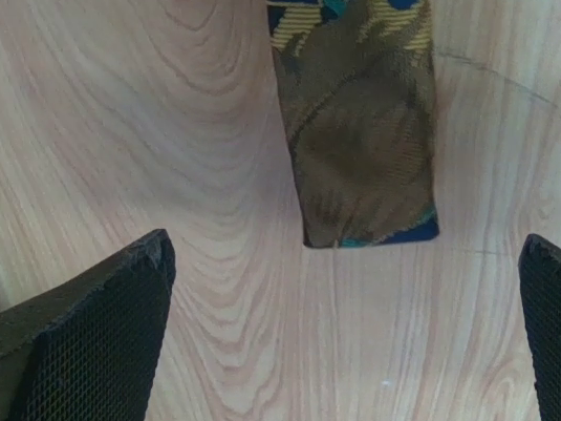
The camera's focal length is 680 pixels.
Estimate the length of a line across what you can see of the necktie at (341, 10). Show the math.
True size ≈ 3.1 cm
Opposite edges: (268, 19), (427, 0)
Apparent size = √((427 - 268)² + (19 - 0)²) = 160 px
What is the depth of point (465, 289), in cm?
19.4
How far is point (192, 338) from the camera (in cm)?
21.4
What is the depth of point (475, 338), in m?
0.204
